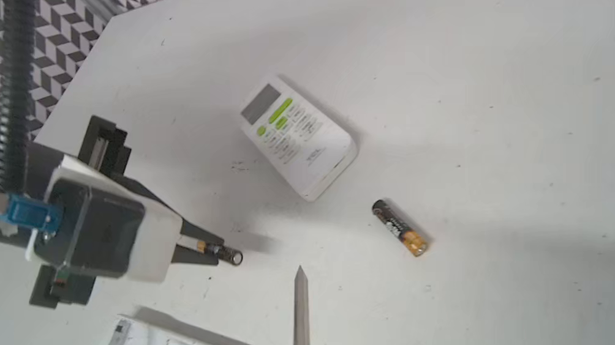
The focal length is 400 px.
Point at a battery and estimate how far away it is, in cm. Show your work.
Pixel: (381, 210)
Opposite edges: (375, 202), (423, 252)
Apparent size = √((423 - 375)² + (252 - 202)²) = 69 px
True size ≈ 4.3 cm
Depth = focal length × true size / apparent size = 400 × 4.3 / 69 = 24.9 cm
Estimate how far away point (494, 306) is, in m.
0.210
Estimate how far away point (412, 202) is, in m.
0.262
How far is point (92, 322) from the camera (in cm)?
37.7
